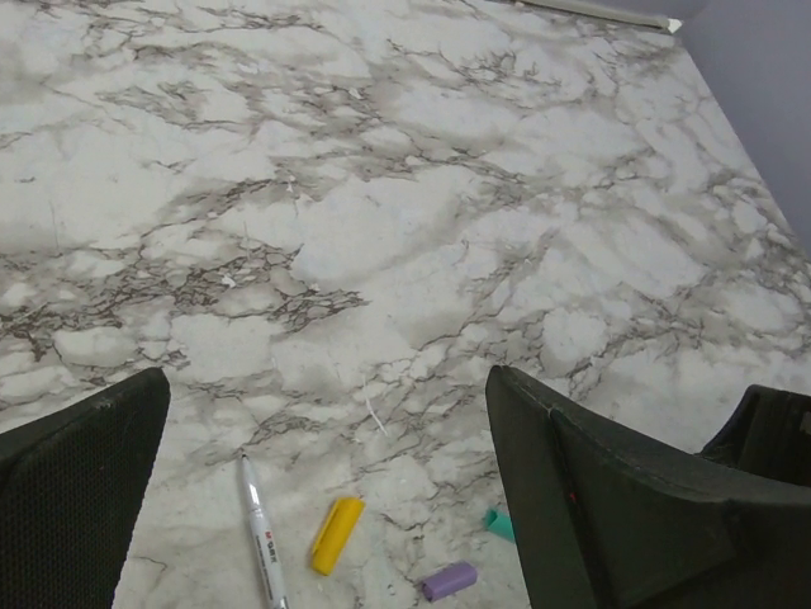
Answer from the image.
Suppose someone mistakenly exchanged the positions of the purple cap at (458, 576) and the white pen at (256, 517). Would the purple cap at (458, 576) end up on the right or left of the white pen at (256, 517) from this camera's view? left
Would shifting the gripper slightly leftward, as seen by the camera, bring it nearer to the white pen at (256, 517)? yes
